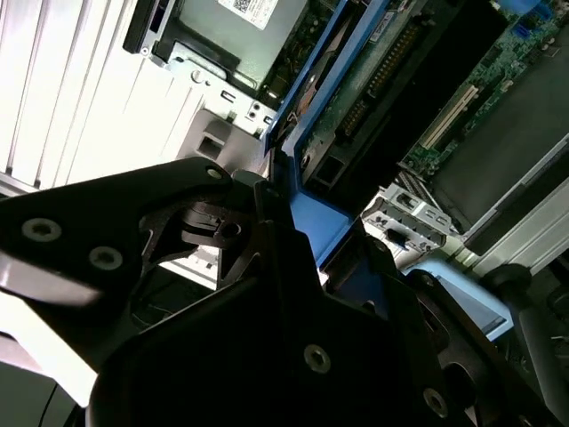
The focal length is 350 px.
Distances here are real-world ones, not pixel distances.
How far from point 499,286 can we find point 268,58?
51.6 centimetres

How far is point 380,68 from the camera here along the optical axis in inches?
4.87

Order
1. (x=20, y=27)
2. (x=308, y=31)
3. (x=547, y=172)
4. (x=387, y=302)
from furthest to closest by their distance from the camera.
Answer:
1. (x=20, y=27)
2. (x=308, y=31)
3. (x=547, y=172)
4. (x=387, y=302)

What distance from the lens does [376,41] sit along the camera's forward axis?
13.3cm

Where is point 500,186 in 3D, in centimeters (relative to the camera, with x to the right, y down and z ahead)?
(20.1, -2.4, 32.4)

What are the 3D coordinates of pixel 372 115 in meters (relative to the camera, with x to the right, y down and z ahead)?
(0.032, -0.035, 0.127)

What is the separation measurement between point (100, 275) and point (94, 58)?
452mm

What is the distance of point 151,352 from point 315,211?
0.281ft

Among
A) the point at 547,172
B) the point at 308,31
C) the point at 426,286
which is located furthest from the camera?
the point at 308,31

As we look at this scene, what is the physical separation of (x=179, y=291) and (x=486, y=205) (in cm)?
152.0

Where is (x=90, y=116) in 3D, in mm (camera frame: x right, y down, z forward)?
(-252, -125, 456)

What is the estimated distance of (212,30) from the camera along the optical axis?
10.19 inches

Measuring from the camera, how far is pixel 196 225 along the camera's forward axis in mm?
108

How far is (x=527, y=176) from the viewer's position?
29.9 cm

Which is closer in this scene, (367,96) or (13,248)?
(13,248)

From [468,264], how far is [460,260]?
0.018 metres

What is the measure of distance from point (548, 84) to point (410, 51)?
33.1 centimetres

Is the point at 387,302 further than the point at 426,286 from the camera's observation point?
No

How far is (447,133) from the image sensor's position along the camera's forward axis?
428 millimetres

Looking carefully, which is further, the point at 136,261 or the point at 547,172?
the point at 547,172

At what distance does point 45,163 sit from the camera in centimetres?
49.1

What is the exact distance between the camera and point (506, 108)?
39.2 centimetres

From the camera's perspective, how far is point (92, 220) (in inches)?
2.89
